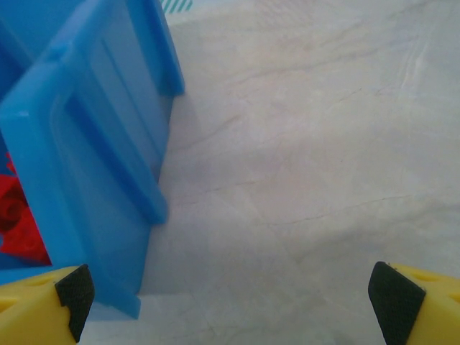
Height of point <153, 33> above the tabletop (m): 0.064
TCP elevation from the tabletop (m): 0.058
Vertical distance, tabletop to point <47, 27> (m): 0.071
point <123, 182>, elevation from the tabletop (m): 0.052
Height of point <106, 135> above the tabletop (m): 0.079
